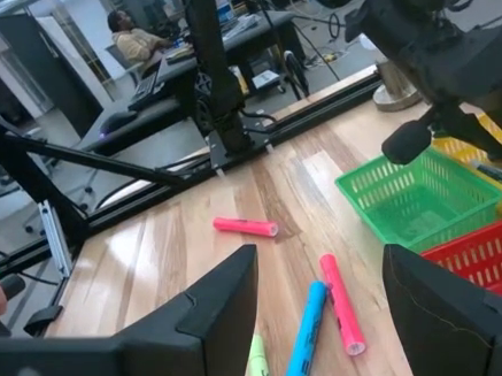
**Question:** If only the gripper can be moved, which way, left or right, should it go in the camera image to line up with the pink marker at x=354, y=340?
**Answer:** Right.

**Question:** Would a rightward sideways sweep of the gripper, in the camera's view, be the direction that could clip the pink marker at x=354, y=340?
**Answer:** Yes.

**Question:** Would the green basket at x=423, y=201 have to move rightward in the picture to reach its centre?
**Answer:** No.

